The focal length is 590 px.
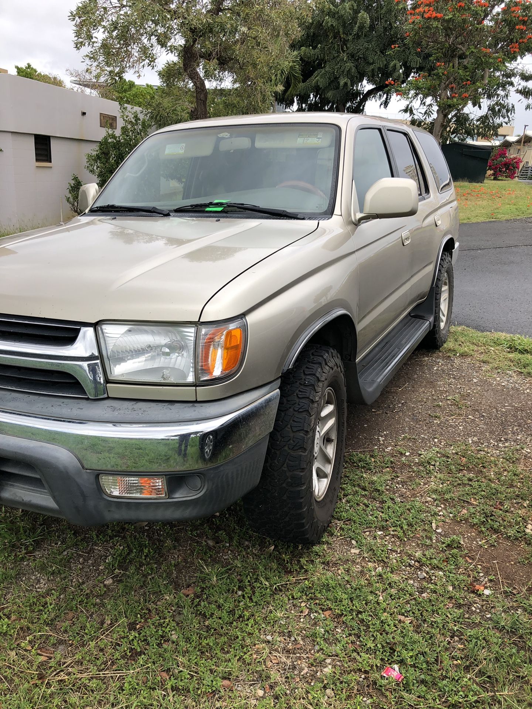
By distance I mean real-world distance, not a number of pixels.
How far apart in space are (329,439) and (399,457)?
858mm

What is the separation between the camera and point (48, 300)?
2.04 m

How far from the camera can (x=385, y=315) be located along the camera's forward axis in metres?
3.62

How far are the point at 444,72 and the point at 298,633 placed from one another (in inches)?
913

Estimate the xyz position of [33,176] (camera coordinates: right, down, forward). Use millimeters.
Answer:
(-5345, -4103, 13555)

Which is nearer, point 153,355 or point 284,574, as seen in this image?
point 153,355

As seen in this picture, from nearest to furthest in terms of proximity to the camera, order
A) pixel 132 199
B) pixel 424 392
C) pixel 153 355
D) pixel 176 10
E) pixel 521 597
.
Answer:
pixel 153 355
pixel 521 597
pixel 132 199
pixel 424 392
pixel 176 10

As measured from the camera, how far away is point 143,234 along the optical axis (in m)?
2.67

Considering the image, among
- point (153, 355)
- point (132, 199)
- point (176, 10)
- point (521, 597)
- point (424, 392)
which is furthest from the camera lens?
point (176, 10)

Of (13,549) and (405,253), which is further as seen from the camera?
(405,253)

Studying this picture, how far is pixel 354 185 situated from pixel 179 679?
8.16 ft

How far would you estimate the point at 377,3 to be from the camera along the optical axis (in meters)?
27.1

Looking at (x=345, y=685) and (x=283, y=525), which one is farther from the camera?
(x=283, y=525)

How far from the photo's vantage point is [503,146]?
36.6m

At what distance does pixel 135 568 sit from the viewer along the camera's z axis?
2537 millimetres

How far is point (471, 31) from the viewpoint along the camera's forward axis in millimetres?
20719

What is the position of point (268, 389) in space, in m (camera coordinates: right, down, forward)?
(0.01, 0.13, 2.15)

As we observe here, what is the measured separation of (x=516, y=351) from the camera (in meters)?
5.40

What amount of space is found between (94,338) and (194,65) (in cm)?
1234

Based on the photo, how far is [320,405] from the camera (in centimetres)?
246

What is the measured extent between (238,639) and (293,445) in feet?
2.42

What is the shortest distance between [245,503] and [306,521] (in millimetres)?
264

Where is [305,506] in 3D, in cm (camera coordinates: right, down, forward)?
(16, 61, 237)
